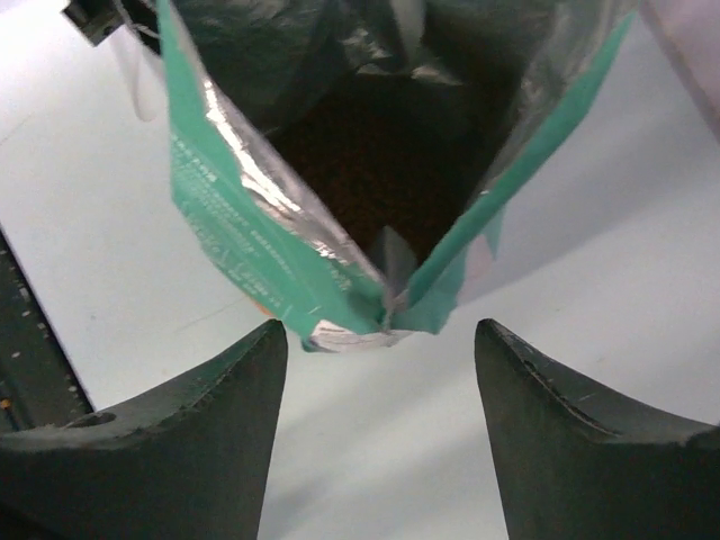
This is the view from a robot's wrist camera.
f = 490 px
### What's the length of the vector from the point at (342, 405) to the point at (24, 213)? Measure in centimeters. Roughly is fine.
36 cm or so.

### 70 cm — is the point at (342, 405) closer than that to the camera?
yep

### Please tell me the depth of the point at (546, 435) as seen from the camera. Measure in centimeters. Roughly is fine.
I'd say 8 cm.

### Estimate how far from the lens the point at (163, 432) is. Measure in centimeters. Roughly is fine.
Looks like 7 cm.

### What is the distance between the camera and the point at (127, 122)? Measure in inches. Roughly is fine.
I'd estimate 19 in.

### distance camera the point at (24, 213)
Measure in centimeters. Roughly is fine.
The point at (24, 213) sits about 48 cm away.

